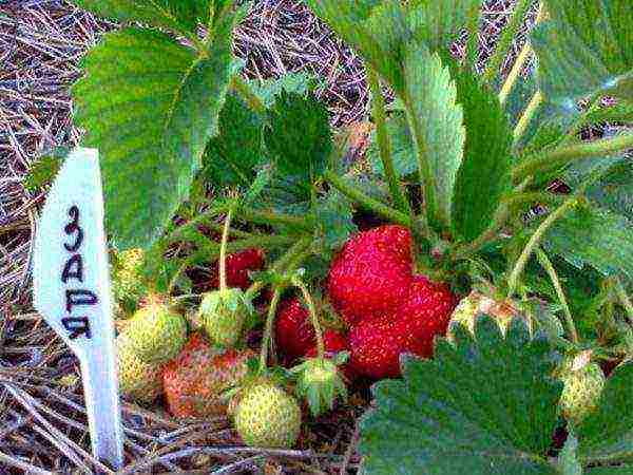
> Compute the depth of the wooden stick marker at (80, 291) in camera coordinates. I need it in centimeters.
Approximately 57 cm.
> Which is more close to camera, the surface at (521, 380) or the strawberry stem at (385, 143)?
The surface at (521, 380).
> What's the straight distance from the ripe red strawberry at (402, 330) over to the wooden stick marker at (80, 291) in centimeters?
Approximately 12 cm.
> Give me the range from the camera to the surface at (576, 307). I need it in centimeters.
Approximately 63 cm.
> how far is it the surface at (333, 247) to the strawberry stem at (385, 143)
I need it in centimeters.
Approximately 5 cm.
